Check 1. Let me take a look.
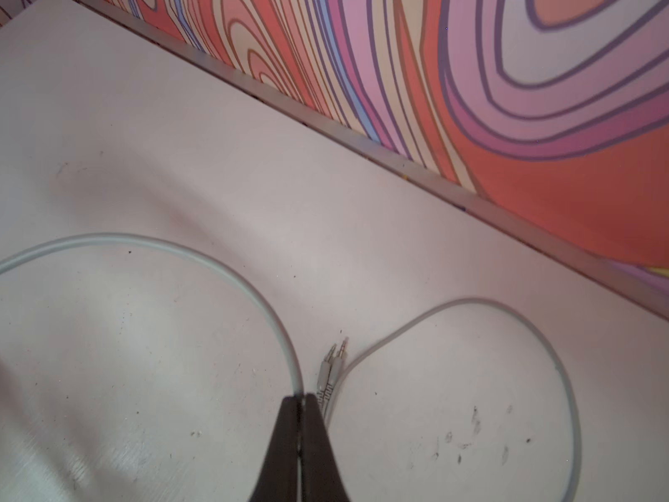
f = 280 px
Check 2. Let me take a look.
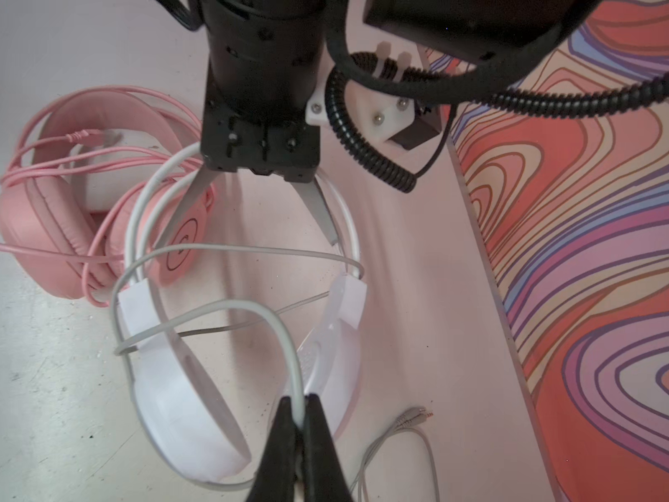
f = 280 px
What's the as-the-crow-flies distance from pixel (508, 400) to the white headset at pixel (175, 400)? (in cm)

47.2 cm

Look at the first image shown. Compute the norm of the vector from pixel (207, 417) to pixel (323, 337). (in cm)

11.7 cm

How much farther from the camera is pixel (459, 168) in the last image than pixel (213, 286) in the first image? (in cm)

27.7 cm

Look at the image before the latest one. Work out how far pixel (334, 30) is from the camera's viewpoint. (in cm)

27.2 cm

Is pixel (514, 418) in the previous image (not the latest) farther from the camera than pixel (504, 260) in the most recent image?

no

